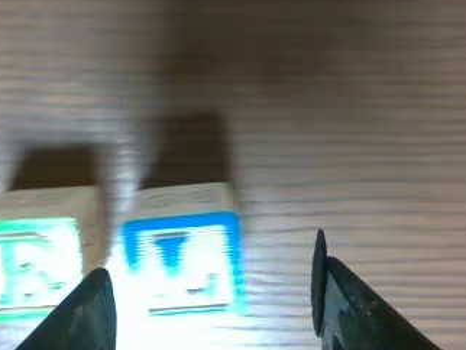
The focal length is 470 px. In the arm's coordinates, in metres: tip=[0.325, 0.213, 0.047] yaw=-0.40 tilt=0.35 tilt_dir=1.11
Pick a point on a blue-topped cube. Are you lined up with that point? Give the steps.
Blue-topped cube: at (183, 237)
Where the gripper would land: (202, 263)
Offset right in the picture ≈ -0.005 m
Offset up in the picture ≈ 0.007 m
Picture right, in the arm's axes = (cos(yaw), sin(yaw)) = (cos(-0.40), sin(-0.40)) = (0.921, -0.389)
Picture up, in the arm's axes = (-sin(yaw), cos(yaw)) = (0.389, 0.921)
Move = offset right * picture right + offset up * picture up = -0.005 * (0.921, -0.389) + 0.007 * (0.389, 0.921) = (-0.002, 0.008) m
Target = tip + move = (0.325, 0.213) + (-0.002, 0.008) = (0.323, 0.221) m
Distance to move = sqrt((-0.002)^2 + 0.008^2) = 0.008 m
Lined up (within 0.02 m)? 0.008 < 0.02, so yes
